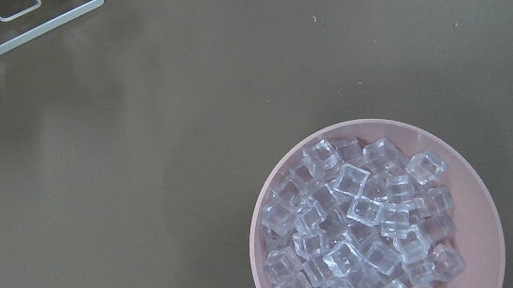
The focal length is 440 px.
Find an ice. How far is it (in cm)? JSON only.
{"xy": [449, 264], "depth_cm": 37.5}
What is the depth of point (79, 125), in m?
0.442
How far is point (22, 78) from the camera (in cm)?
44.8
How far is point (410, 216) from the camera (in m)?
0.375
